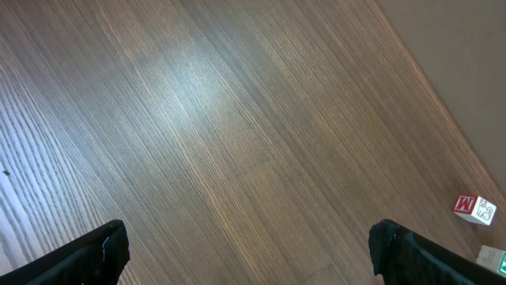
Query: Are the gripper fingertips closer than 0.19 m to the cube at (473, 208)? True or false?
Result: false
